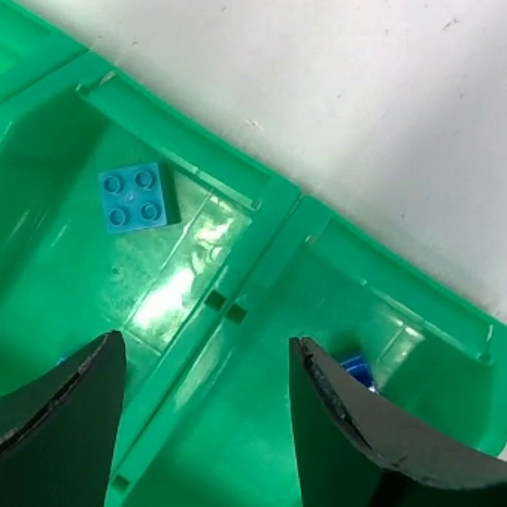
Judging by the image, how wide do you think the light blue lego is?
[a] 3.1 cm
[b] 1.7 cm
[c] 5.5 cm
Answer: a
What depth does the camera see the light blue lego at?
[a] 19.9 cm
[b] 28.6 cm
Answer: b
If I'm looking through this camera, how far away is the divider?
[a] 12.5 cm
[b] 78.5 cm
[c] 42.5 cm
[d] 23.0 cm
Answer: d
